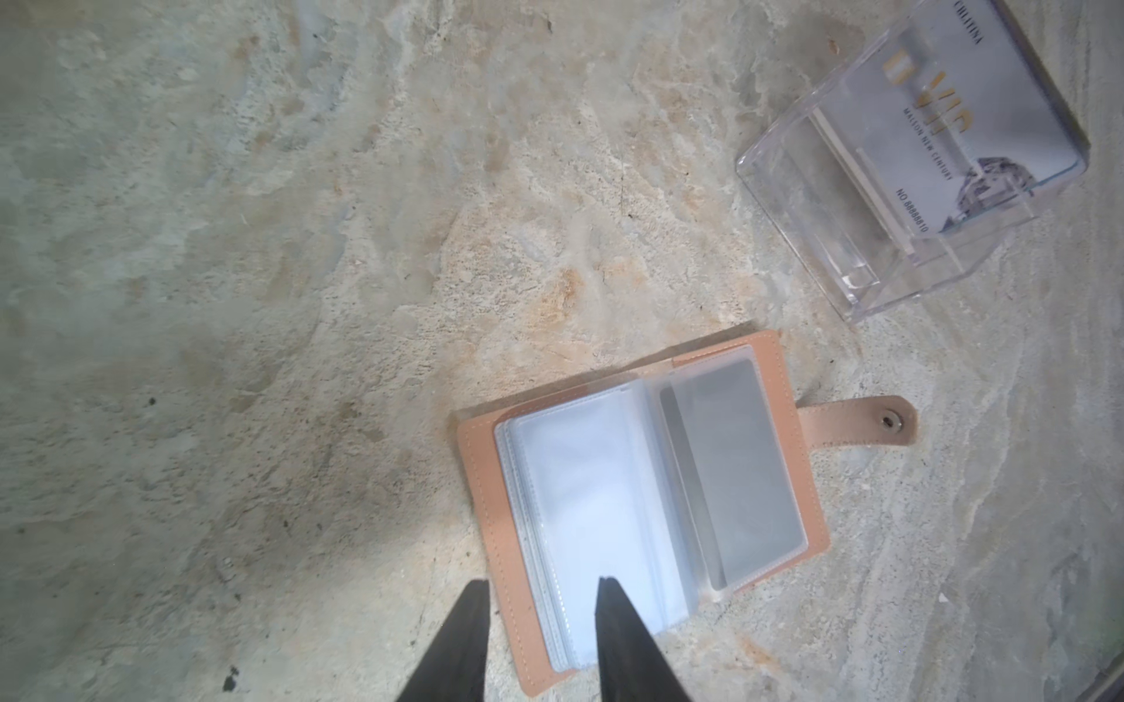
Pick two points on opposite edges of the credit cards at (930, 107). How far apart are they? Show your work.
Actual span ≈ 8.4 cm
Edge pixels: (888, 39), (994, 207)
Apparent span = sqrt((994 - 888)^2 + (207 - 39)^2) = 199 px
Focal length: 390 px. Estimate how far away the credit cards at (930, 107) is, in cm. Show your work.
Depth = focal length * actual span / apparent span = 390 * 8.4 / 199 = 16.5 cm
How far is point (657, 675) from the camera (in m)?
0.064
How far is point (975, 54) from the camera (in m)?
0.156
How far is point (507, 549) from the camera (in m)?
0.155
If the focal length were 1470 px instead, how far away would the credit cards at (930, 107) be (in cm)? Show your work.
Depth = focal length * actual span / apparent span = 1470 * 8.4 / 199 = 62.1 cm
